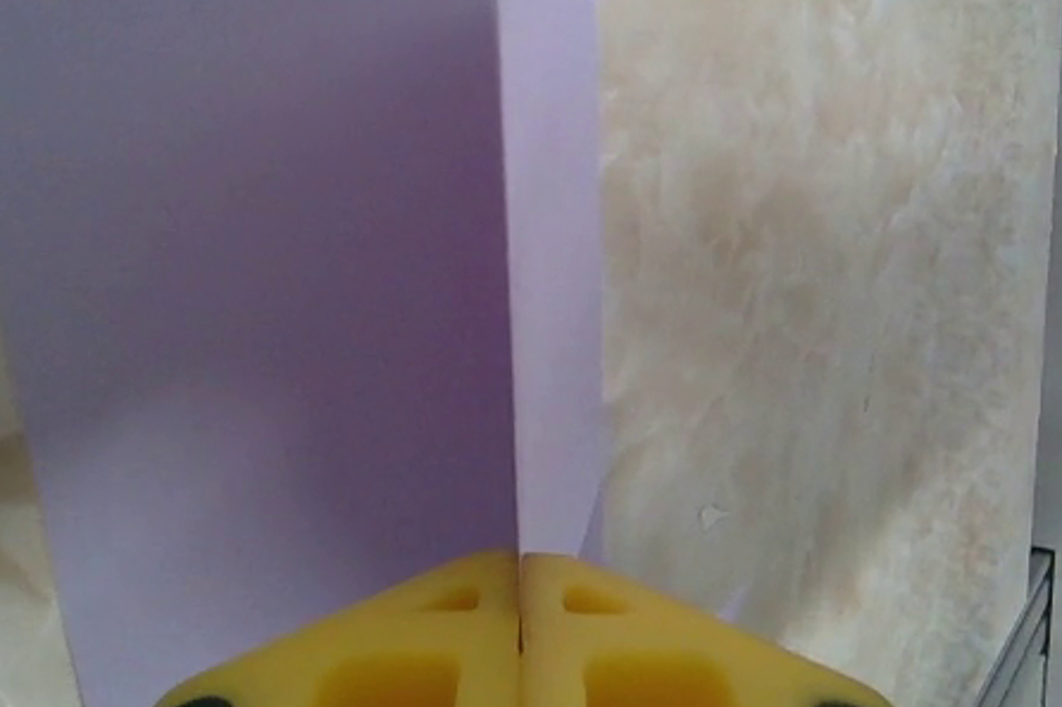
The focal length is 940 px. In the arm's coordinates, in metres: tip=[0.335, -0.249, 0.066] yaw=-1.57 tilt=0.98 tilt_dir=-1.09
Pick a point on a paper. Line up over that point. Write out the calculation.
Paper: at (298, 393)
Spot straight below the gripper: (219, 501)
Gap right in the picture: about 0.013 m
Gap up in the picture: about 0.013 m
Picture right, in the arm's axes = (cos(yaw), sin(yaw)) = (cos(-1.57), sin(-1.57)) = (0.001, -1.000)
Picture up, in the arm's axes = (-sin(yaw), cos(yaw)) = (1.000, 0.001)
Move = gap right * picture right + gap up * picture up = 0.013 * (0.001, -1.000) + 0.013 * (1.000, 0.001) = (0.013, -0.013) m
New position = tip + move = (0.335, -0.249) + (0.013, -0.013) = (0.348, -0.262) m
Length of the move = sqrt(0.013^2 + (-0.013)^2) = 0.018 m
Lined up before moving (within 0.02 m)? 0.018 < 0.02, so yes
